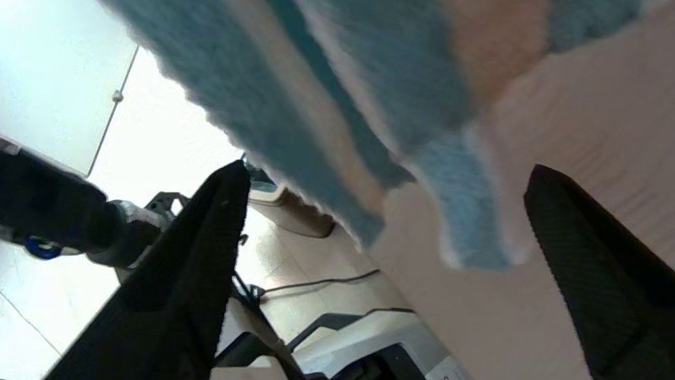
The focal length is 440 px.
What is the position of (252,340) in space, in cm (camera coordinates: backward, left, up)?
(-49.3, 9.5, -17.0)

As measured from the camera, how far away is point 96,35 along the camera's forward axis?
1932 millimetres

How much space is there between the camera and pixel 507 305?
0.318 metres

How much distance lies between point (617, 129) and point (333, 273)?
983 millimetres

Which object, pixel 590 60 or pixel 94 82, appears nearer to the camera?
pixel 590 60

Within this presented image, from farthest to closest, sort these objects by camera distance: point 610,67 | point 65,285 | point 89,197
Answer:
point 65,285 > point 89,197 > point 610,67

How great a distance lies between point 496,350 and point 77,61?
2135mm

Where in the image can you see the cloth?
[354, 87]

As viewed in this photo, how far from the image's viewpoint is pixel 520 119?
1.219ft

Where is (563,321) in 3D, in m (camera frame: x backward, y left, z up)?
(-0.298, -0.159, -0.093)

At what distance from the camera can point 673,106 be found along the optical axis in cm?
31.9

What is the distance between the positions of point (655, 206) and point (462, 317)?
159 millimetres

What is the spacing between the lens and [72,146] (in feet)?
6.657

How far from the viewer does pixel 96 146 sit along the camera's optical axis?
82.84 inches

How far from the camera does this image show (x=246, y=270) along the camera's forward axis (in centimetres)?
139.4

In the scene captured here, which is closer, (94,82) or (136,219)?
(136,219)

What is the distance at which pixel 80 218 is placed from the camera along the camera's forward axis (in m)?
0.494

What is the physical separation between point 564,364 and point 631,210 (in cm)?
12.0
